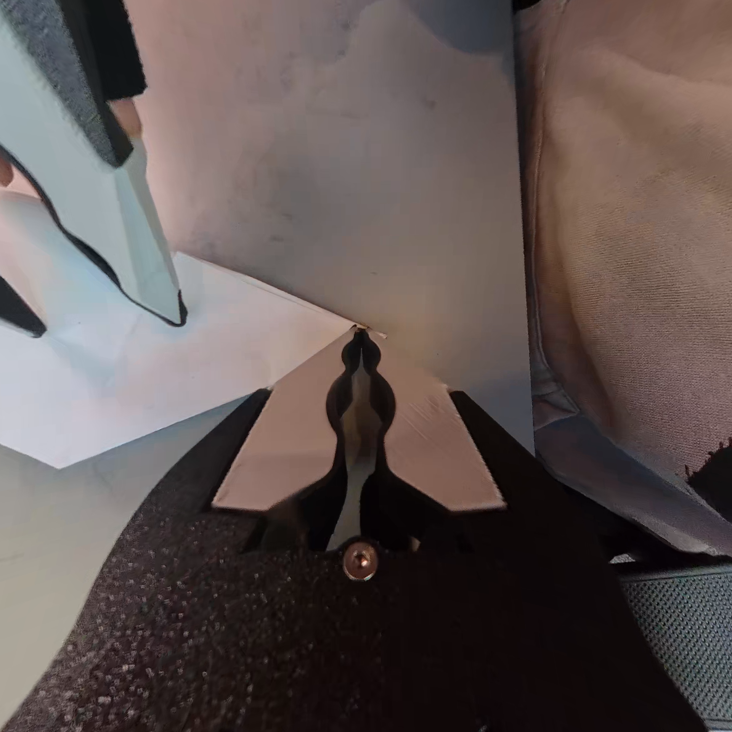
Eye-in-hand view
The image puts pixel [90, 576] at a depth of 0.136 meters.
Between pixel [658, 631] and pixel [273, 269], the one lying at greater depth is pixel [658, 631].
The distance between the lens and pixel [661, 238] is 0.118 meters.
Relative to the camera, pixel [326, 428] sits at a depth of 0.083 meters.
